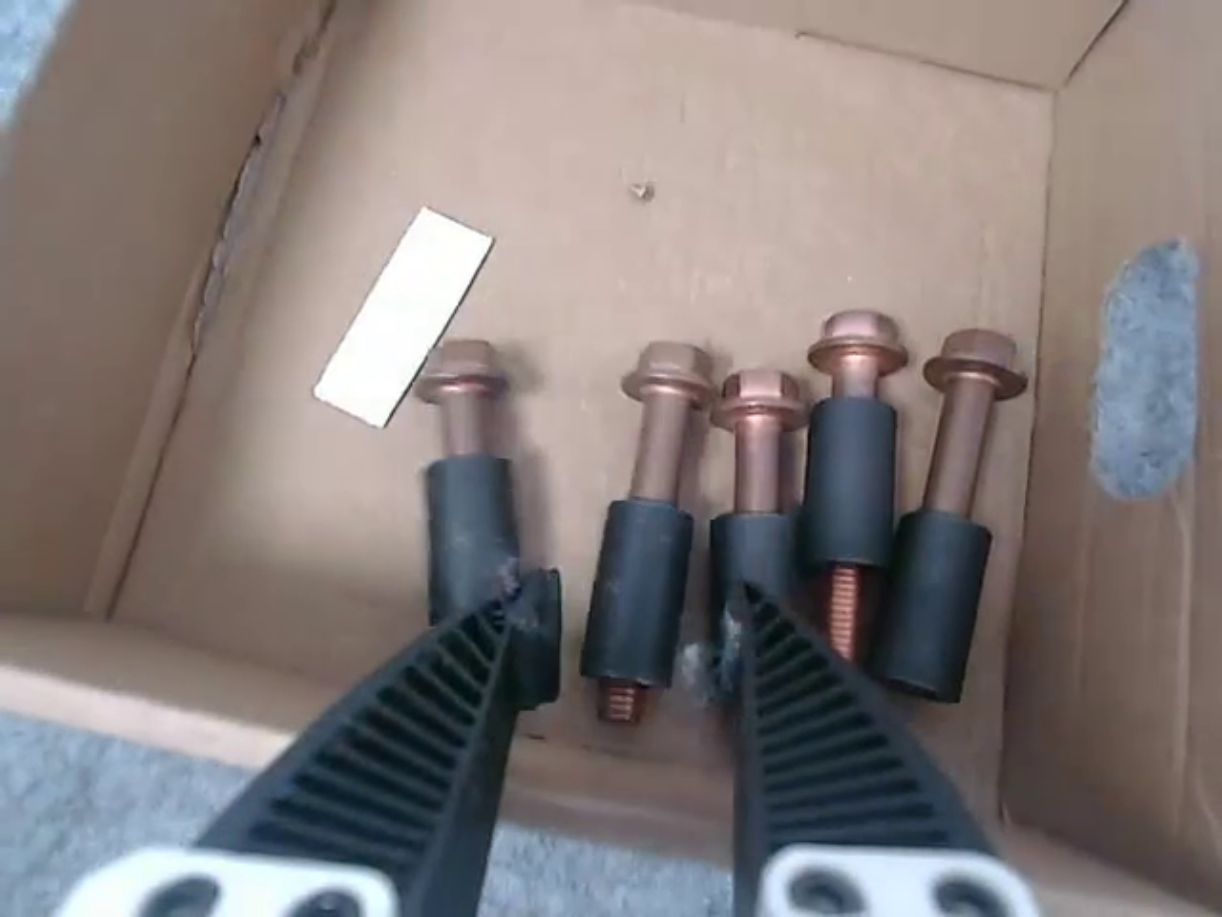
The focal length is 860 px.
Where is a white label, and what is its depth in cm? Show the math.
Location: (405, 316)
Endpoints: (347, 414), (459, 223)
Size in pixels = √((459 − 347)² + (414 − 223)²) = 221 px
Real size ≈ 5.0 cm
Depth = focal length × real size ÷ size in pixels = 860 × 5.0 ÷ 221 = 19.5 cm
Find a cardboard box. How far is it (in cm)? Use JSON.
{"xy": [860, 172], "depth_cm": 20.7}
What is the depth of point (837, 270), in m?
0.200
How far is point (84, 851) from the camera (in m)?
0.161
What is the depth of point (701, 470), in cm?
18.5
